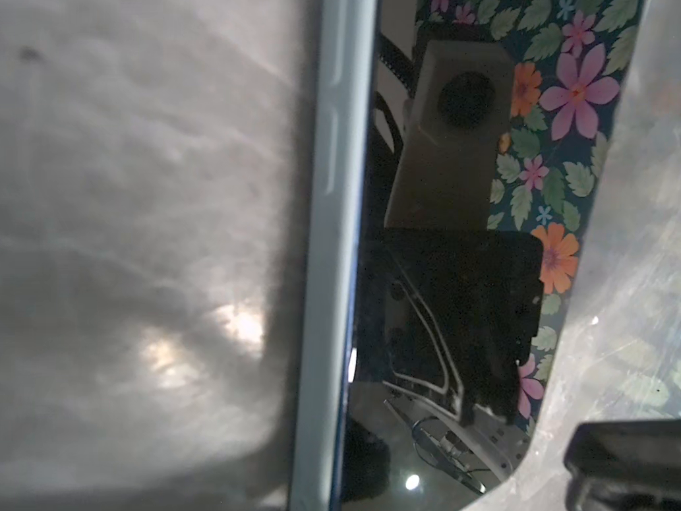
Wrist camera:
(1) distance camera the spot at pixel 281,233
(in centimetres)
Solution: About 7.0 cm
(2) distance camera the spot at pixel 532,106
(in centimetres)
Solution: About 9.2 cm
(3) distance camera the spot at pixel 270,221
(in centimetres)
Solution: About 6.8 cm
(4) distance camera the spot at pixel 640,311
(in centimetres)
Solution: About 22.1 cm
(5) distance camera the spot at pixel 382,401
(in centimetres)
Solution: About 8.3 cm
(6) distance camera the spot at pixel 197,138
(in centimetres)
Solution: About 5.8 cm
